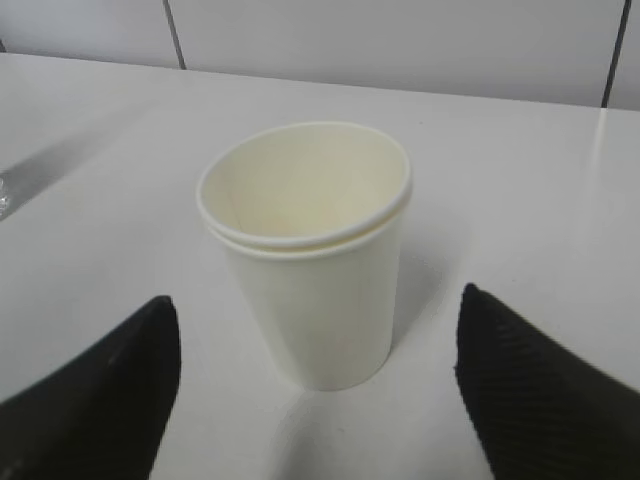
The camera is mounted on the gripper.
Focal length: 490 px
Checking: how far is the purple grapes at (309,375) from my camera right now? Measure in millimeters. Not found
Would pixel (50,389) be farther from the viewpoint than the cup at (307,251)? No
